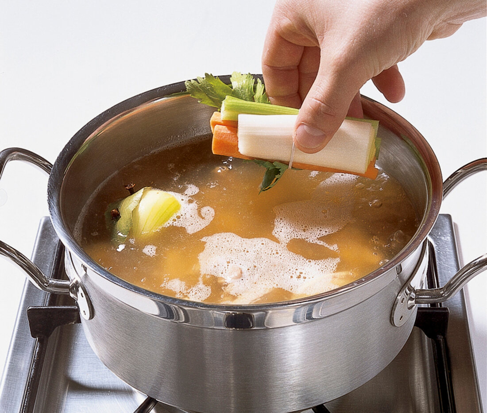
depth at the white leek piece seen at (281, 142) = 61.8 centimeters.
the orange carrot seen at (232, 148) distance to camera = 63.7 centimeters.
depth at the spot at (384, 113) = 64.4 centimeters.
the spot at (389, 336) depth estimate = 58.8 centimeters.
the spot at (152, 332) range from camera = 55.0 centimeters.
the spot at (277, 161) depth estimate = 62.9 centimeters.
